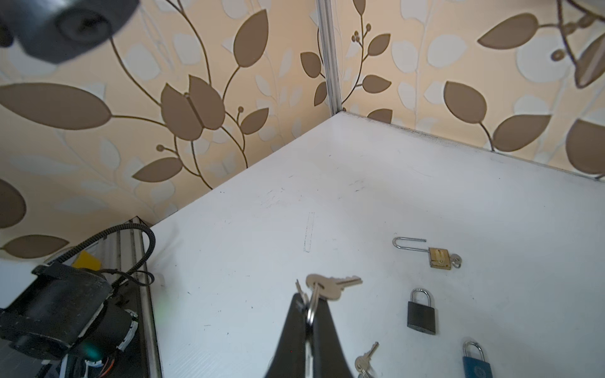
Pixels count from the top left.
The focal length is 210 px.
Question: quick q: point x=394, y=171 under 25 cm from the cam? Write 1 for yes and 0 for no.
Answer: 0

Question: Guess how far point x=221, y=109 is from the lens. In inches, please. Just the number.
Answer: 23.6

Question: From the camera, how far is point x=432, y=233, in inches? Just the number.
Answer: 14.3

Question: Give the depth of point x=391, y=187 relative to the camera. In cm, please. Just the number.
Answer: 46.3

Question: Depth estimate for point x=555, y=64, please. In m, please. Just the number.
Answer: 0.368

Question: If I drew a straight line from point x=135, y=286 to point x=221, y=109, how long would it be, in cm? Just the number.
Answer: 43.6

